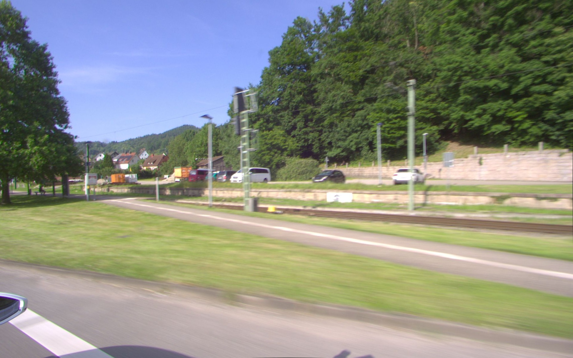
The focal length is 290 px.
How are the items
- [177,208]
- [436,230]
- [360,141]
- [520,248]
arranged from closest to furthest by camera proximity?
1. [520,248]
2. [436,230]
3. [177,208]
4. [360,141]

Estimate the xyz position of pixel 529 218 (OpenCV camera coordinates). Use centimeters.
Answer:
(1204, 163, 1451)

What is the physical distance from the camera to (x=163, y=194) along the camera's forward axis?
1479 inches

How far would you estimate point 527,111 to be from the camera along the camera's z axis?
1302 inches

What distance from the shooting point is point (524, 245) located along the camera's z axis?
23.6 ft

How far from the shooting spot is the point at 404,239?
7361mm

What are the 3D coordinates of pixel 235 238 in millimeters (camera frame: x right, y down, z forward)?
(-1299, 1327, 7458)

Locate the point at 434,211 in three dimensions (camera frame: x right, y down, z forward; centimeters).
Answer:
(833, 148, 1656)

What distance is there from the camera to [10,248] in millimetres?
6588

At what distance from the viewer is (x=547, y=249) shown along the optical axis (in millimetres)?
6342

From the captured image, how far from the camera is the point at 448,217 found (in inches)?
619

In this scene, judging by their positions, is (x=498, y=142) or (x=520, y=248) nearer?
(x=520, y=248)

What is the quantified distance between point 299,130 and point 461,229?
52519 mm

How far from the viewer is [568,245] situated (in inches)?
297

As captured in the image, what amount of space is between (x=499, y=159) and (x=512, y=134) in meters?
4.43

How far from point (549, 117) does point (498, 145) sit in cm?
642

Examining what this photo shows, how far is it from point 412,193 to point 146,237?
14680mm

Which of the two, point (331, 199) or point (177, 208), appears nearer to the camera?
point (177, 208)

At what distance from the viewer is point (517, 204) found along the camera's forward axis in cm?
1676

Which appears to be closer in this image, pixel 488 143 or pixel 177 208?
pixel 177 208

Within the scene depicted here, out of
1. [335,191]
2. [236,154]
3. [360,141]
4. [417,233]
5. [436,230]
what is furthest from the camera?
[360,141]

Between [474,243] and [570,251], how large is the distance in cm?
173

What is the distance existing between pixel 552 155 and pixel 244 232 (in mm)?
36001
